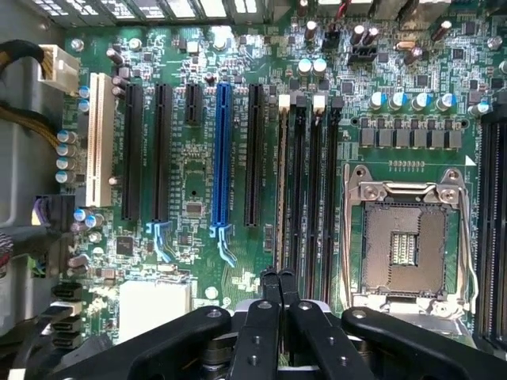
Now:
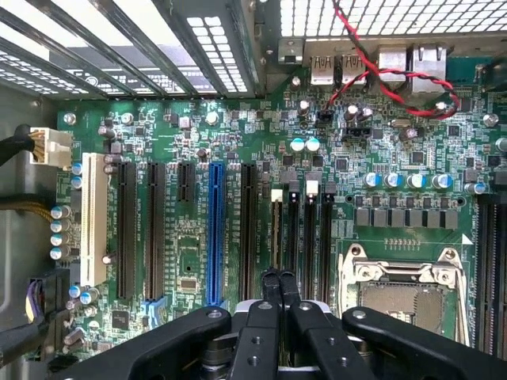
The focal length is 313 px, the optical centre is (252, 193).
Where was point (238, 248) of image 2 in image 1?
[244, 172]
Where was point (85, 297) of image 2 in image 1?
[90, 220]
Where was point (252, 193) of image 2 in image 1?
[259, 113]
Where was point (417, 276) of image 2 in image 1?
[421, 196]
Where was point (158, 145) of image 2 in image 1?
[165, 70]
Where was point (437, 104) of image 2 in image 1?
[442, 24]
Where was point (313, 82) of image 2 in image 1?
[320, 3]
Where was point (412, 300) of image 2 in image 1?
[416, 220]
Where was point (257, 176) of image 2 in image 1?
[264, 99]
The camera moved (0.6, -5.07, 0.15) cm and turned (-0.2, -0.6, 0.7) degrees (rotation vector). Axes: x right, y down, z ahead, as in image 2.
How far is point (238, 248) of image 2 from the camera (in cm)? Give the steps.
In image 1: (244, 172)
Lens distortion: small
With the camera's turn undone = (244, 172) rotated by (0.2, 0.6, -0.7) degrees = (247, 171)
Shift in y = 171 - 248 = -77 px
Pixels from centre = 171 - 193 = -22 px
Depth = (focal length * move down - pixels from centre * move ahead) / shift = (313 * (-5.07) - (-22) * 0.15) / (-77) = (-1586.91 - (-3.3)) / (-77) = -1583.61 / (-77) = 20.6 cm
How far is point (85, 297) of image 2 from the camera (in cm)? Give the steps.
In image 1: (90, 220)
Lens distortion: small
With the camera's turn undone = (90, 220) rotated by (0.2, 0.6, -0.7) degrees = (95, 221)
Shift in y = 221 - 297 = -76 px
Pixels from centre = 221 - 193 = 28 px
Depth = (focal length * move down - pixels from centre * move ahead) / shift = (313 * (-5.07) - 28 * 0.15) / (-76) = (-1586.91 - 4.2) / (-76) = -1591.11 / (-76) = 20.9 cm
